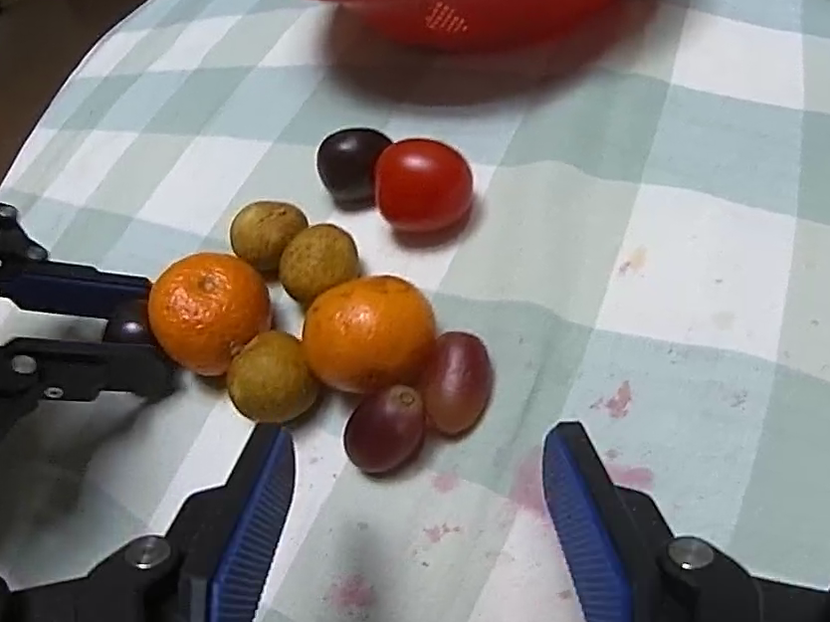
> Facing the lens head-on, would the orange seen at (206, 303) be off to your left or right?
right
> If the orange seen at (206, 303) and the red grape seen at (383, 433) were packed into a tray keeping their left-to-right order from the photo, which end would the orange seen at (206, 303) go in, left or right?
left
